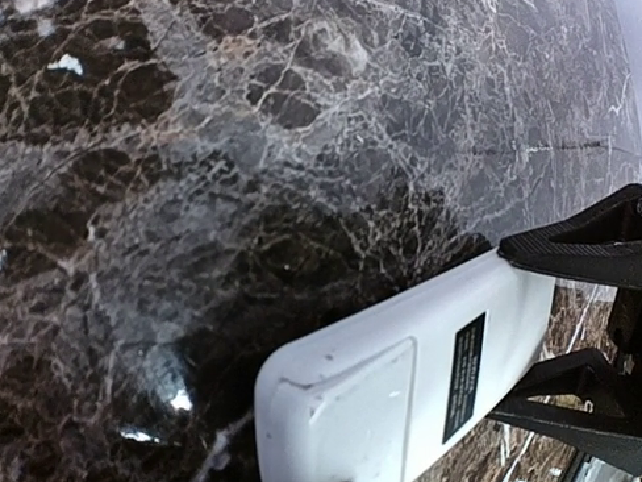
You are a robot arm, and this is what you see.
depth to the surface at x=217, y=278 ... 88 mm
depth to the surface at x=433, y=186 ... 137 mm
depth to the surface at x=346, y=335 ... 89 mm
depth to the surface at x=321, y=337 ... 87 mm
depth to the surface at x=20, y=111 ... 61 mm
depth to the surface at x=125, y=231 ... 75 mm
